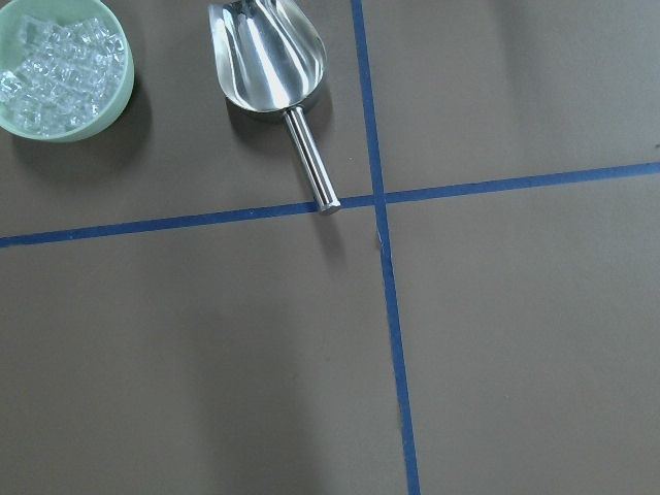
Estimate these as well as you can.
pixel (330, 244) depth value (centimeters): 43
Euclidean pixel (330, 244)–pixel (24, 385) (centimeters): 30
distance pixel (358, 89) to pixel (324, 154) (centimeters): 7
pixel (55, 407) range from camera (centimeters): 43
measured depth of pixel (358, 89) (centimeters): 45
